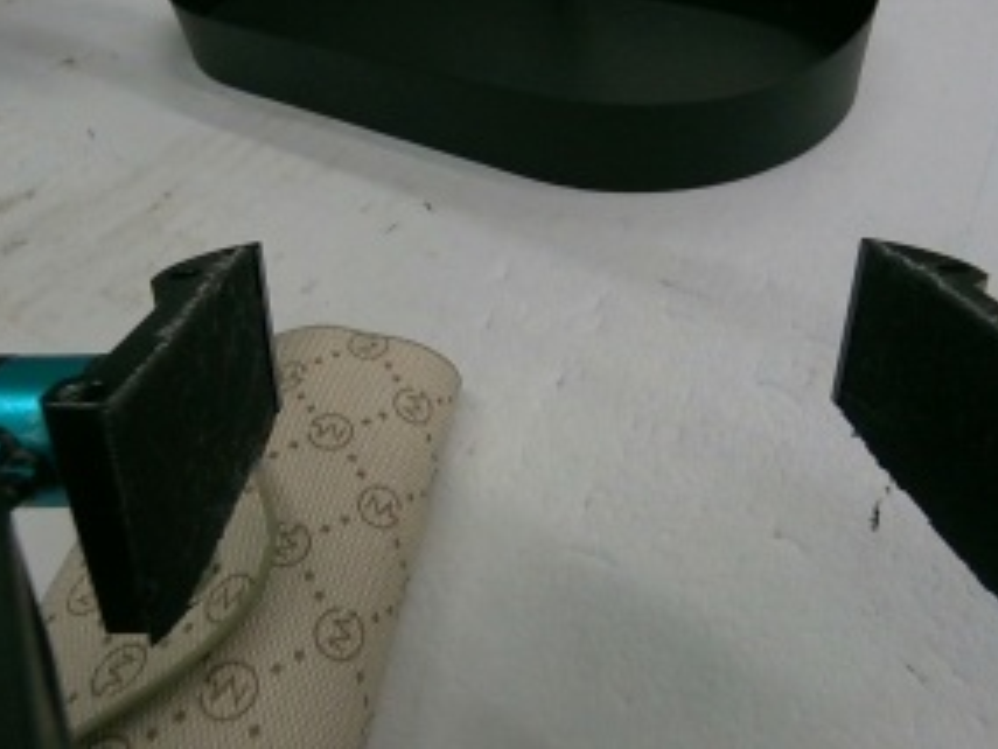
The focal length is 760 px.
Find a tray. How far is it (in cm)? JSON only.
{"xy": [544, 134], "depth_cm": 22.8}
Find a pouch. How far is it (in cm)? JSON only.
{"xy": [334, 488], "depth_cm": 13.7}
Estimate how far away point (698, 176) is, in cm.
22.7
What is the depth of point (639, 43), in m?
0.30
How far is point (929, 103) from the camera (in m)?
0.25
